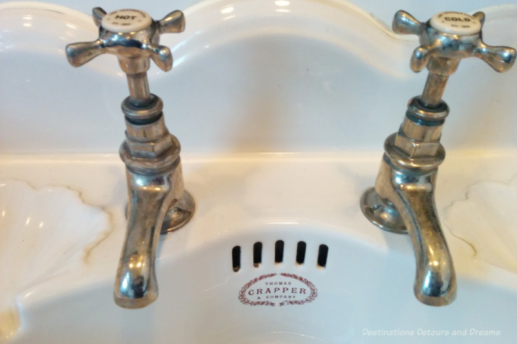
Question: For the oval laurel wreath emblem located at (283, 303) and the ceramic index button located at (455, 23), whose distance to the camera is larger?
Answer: oval laurel wreath emblem

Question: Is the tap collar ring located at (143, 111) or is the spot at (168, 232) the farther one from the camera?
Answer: spot at (168, 232)

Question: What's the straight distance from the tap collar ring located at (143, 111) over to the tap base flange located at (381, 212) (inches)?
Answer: 7.3

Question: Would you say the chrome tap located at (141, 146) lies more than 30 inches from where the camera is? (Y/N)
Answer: N.

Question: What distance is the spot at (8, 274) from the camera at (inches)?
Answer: 17.1

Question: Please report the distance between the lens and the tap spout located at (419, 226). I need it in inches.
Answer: 15.8

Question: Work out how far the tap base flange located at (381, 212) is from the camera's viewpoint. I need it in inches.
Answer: 18.1

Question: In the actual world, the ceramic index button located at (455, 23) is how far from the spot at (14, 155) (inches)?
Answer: 13.4

